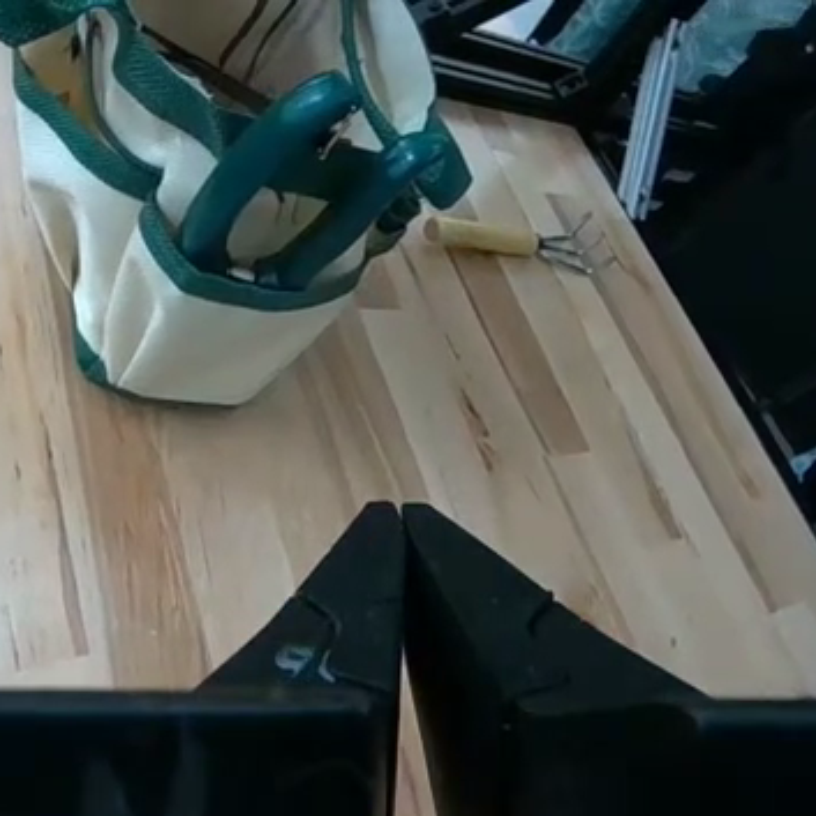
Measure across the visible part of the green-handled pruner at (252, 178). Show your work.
True size ≈ 7.2 cm
Edge pixels: (187, 256), (341, 74)
Apparent size = √((341 − 187)² + (256 − 74)²) = 238 px
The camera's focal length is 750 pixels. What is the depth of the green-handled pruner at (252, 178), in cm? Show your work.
Depth = focal length × true size / apparent size = 750 × 7.2 / 238 = 22.7 cm
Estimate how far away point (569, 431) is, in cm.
45.6
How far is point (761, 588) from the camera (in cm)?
46.5
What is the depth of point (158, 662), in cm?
27.7
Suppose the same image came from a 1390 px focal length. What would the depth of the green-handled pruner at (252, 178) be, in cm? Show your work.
Depth = focal length × true size / apparent size = 1390 × 7.2 / 238 = 42.1 cm
